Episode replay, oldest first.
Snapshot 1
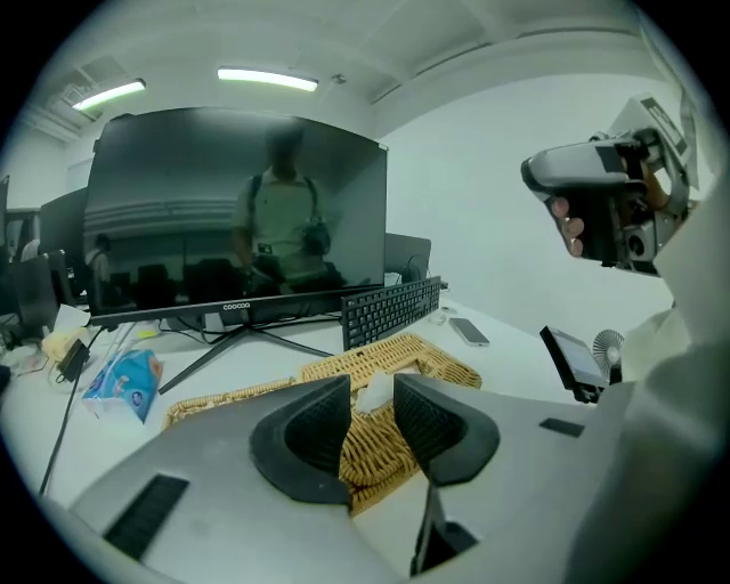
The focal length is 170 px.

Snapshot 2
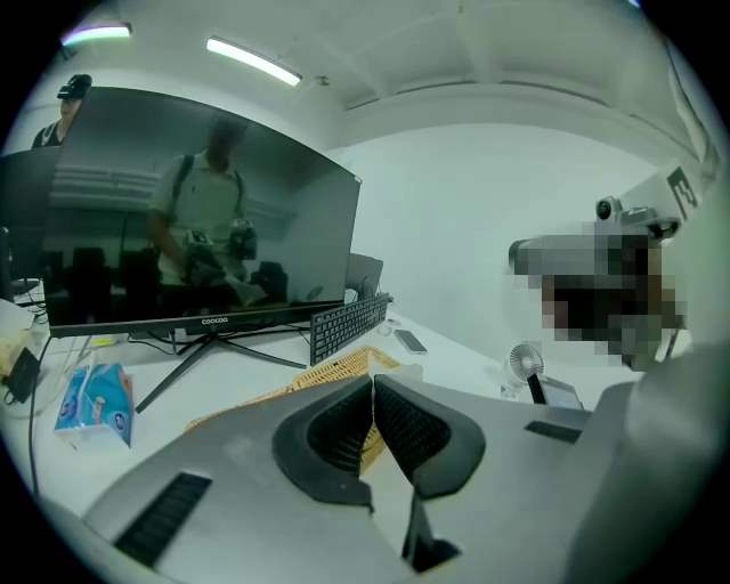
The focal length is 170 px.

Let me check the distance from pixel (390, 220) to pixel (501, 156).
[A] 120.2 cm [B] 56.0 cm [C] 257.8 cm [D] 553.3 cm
A
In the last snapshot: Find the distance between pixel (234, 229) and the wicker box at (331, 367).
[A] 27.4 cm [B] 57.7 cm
A
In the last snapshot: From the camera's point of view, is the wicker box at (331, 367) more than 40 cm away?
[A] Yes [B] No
B
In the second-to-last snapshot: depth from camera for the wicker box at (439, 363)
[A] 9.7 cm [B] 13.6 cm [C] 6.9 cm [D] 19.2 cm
D
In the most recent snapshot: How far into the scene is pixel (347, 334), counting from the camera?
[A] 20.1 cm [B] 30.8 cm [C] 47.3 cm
C
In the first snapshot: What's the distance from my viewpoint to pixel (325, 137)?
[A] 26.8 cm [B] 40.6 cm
A
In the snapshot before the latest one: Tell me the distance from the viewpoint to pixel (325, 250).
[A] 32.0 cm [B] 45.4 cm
A
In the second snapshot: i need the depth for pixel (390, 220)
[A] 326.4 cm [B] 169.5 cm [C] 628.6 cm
B
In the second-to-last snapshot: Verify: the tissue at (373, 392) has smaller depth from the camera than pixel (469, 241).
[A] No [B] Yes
B
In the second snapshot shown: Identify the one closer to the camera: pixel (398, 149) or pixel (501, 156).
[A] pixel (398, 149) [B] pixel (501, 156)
B
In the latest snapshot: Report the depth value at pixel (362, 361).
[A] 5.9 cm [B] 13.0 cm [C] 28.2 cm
C
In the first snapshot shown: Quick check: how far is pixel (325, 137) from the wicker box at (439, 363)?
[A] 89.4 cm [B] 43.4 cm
B
